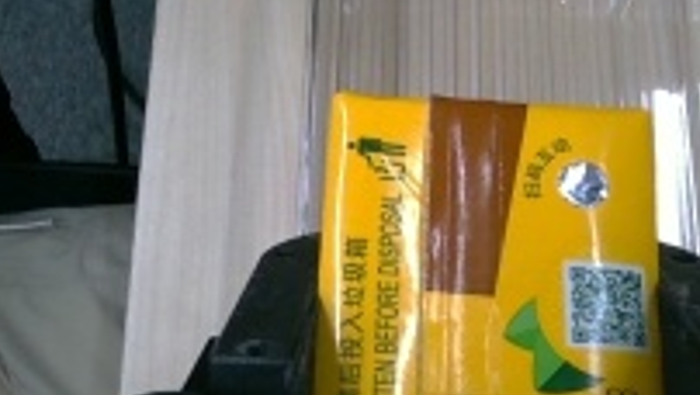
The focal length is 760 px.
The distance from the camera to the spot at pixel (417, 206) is 74 mm.
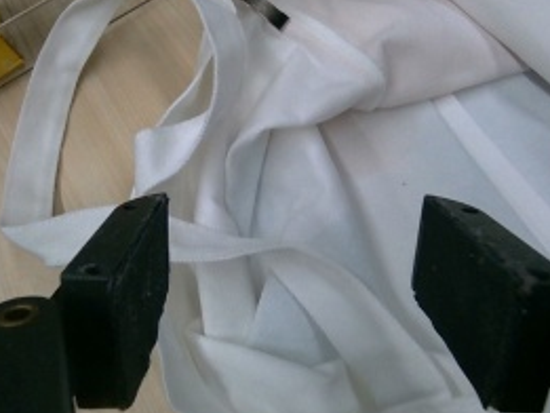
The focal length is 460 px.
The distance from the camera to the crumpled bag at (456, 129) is 227 mm.
